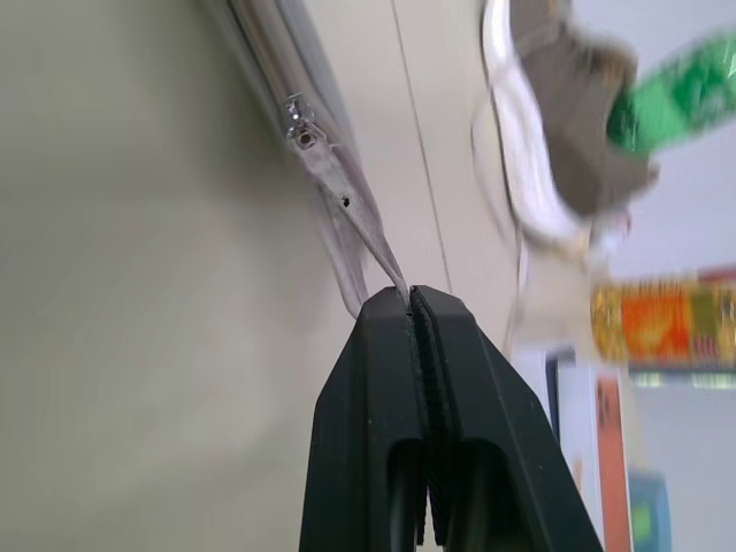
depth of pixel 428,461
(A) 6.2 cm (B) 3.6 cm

A

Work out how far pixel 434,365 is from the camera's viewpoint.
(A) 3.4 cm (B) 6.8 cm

B

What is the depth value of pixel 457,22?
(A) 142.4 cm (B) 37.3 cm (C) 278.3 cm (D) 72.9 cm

B

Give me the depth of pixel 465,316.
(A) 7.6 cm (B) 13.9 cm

A

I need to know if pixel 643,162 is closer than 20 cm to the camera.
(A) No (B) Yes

A

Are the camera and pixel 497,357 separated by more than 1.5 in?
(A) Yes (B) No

A

